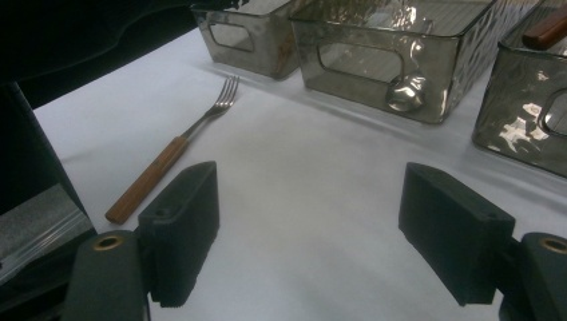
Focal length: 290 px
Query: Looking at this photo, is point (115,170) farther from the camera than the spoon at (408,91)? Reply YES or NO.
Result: YES.
